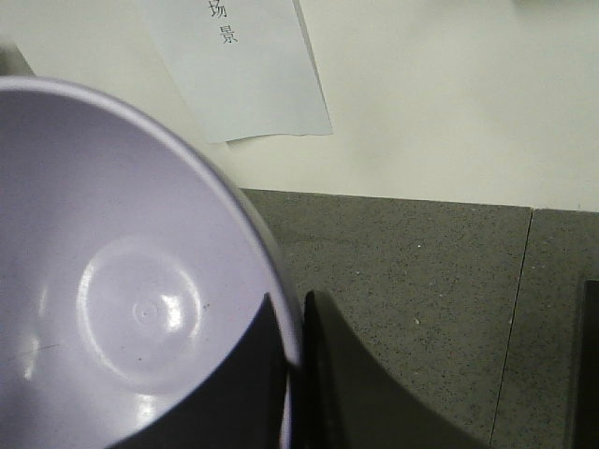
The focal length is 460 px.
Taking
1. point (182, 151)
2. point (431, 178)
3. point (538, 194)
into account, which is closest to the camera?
point (182, 151)

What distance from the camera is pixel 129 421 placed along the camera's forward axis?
0.143 m

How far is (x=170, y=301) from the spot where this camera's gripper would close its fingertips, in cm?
4.6

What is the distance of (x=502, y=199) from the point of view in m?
0.594

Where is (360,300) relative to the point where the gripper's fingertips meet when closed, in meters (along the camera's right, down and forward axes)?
(0.076, 0.081, 0.442)

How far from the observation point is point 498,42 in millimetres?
459

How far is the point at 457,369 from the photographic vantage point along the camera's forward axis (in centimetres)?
46.4

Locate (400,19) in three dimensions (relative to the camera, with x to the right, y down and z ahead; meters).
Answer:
(0.106, -0.200, 0.487)

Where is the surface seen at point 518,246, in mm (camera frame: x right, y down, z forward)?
(260, 43, 548)

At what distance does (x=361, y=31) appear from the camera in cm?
51.5

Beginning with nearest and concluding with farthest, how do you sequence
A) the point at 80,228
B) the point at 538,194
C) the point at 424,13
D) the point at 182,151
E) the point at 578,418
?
the point at 182,151
the point at 80,228
the point at 578,418
the point at 424,13
the point at 538,194

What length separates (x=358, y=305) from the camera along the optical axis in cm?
55.8

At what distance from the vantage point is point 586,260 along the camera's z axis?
0.507 meters

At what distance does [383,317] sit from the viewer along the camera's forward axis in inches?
21.09

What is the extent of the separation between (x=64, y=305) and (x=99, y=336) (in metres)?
0.015

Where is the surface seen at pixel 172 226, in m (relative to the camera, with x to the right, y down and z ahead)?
(-0.037, 0.005, 0.136)

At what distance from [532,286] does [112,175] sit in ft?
1.612

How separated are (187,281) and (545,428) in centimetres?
39.5

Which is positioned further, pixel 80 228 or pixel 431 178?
pixel 431 178

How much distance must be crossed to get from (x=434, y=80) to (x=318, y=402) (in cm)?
49.8

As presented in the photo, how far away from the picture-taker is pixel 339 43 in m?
0.538

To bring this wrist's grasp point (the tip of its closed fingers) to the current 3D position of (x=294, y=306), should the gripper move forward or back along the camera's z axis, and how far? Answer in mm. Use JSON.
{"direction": "back", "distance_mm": 21}

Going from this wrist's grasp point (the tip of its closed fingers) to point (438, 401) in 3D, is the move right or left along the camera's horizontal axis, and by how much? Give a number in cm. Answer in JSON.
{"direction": "right", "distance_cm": 13.4}

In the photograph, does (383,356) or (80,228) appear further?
(383,356)

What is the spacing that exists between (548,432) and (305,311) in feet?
1.311

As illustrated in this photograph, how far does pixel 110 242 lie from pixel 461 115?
475mm

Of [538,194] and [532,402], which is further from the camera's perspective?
[538,194]
